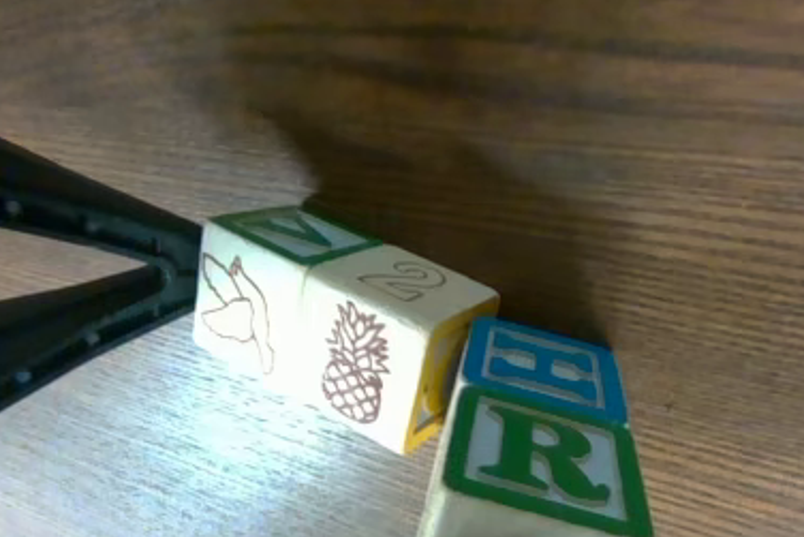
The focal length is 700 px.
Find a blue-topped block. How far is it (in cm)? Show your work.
Pixel: (542, 366)
Opposite edges: (466, 347), (621, 388)
Apparent size = √((621 - 466)² + (388 - 347)²) = 160 px
Actual size ≈ 3.0 cm
Distance = focal length · actual size / apparent size = 700 · 3.0 / 160 = 13.1 cm
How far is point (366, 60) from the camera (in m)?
0.154
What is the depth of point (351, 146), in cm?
16.2
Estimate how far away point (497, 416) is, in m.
0.113
